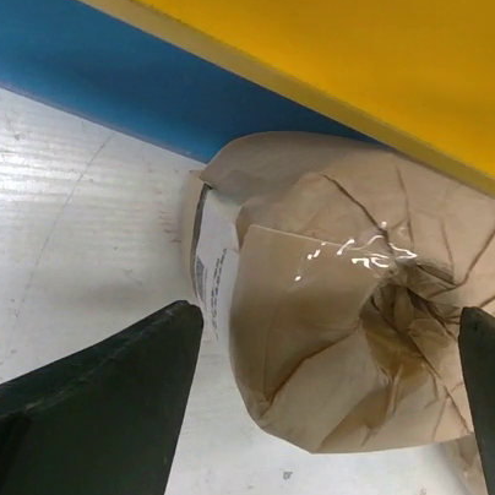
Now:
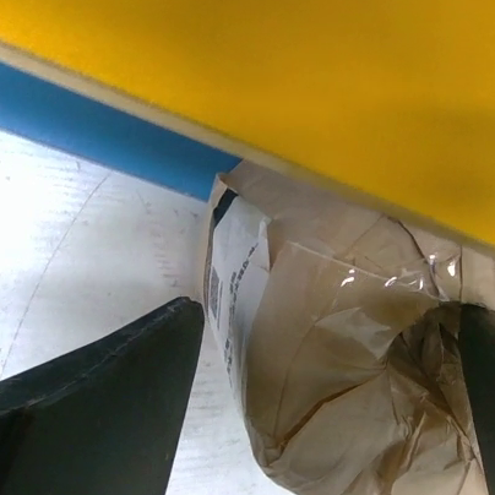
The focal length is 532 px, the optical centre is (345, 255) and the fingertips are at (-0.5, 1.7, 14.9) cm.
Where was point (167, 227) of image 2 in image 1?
[168, 185]
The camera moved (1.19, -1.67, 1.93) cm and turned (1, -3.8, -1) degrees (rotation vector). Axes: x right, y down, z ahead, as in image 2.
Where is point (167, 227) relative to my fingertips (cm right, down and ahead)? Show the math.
Same point in image 1: (168, 185)
Lens distortion: small
Without the rotation = (168, 185) rotated by (-1, 3.8, 1) degrees = (208, 193)
Disparity in x = 208 - 167 = 41 px
Pixels from centre = 208 - 345 = -137 px
Depth = (focal length · move right - pixels from centre · move ahead) / disparity = (532 · 1.19 - (-137) · 1.93) / 41 = (633.08 - (-264.41)) / 41 = 897.49 / 41 = 21.9 cm
Right of the camera = (x - centre x) · depth / focal length = (167 - 345) · 21.9 / 532 = -7.3 cm
Down from the camera = (y - centre y) · depth / focal length = (227 - 255) · 21.9 / 532 = -1.2 cm
From the fingertips = (right, down, depth) - fingertips = (-7.3, -1.2, 21.9) - (-0.5, 1.7, 14.9) = (-6.8, -2.9, 7.0) cm
Would closing now pinch that exact spot? no
